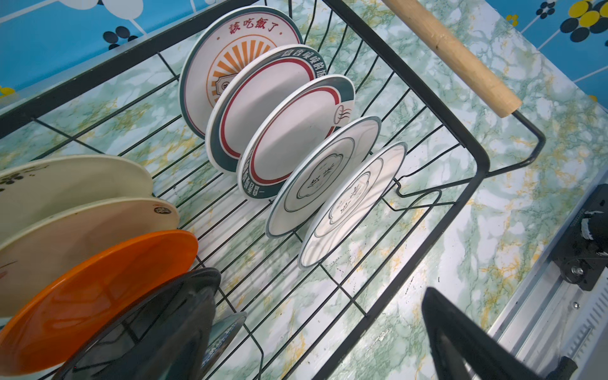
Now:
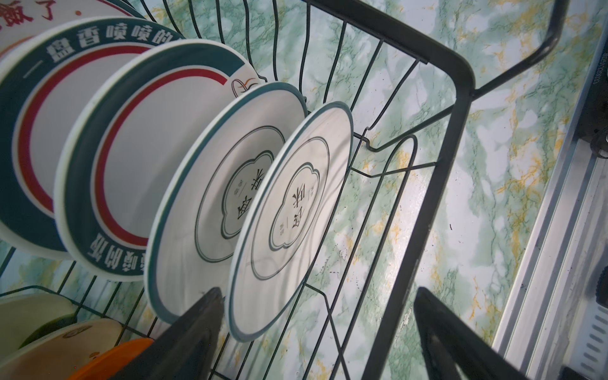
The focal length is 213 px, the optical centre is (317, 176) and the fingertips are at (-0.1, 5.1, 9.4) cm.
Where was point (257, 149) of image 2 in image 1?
[339, 150]
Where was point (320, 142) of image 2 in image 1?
[380, 164]
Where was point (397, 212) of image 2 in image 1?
[402, 247]
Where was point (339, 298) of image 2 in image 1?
[337, 292]
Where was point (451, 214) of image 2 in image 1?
[442, 270]
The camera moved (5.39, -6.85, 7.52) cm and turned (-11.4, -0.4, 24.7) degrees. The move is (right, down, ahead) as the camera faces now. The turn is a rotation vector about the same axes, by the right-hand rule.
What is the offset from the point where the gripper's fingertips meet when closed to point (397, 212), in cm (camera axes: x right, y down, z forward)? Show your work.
Match in image 1: (402, 247)
Lens distortion: small
Corrected for the turn = (402, 247) rotated by (11.4, 0.4, -24.7) degrees = (414, 163)
Parallax in y = 163 - 212 = -49 px
Pixels from centre = 163 - 176 = -13 px
Depth = (focal length * move down - pixels from centre * move ahead) / parallax = (213 * (-6.85) - (-13) * 7.52) / (-49) = (-1459.05 - (-97.76)) / (-49) = -1361.29 / (-49) = 27.8 cm
Right of the camera: about 10.5 cm
Down from the camera: about 4.4 cm
Offset = (right, down, depth) - fingertips = (10.5, 4.4, 27.8) - (-0.1, 5.1, 9.4) = (10.6, -0.7, 18.4) cm
Between the fingers? no
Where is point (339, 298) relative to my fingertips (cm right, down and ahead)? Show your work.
Match in image 1: (337, 292)
Lens distortion: small
Corrected for the turn = (337, 292) rotated by (11.4, 0.4, -24.7) degrees = (372, 226)
Parallax in y = 226 - 298 = -72 px
Pixels from centre = 226 - 176 = 50 px
Depth = (focal length * move down - pixels from centre * move ahead) / parallax = (213 * (-6.85) - 50 * 7.52) / (-72) = (-1459.05 - 376) / (-72) = -1835.05 / (-72) = 25.5 cm
Right of the camera: about 2.7 cm
Down from the camera: about 13.6 cm
Offset = (right, down, depth) - fingertips = (2.7, 13.6, 25.5) - (-0.1, 5.1, 9.4) = (2.8, 8.5, 16.1) cm
Between the fingers? no
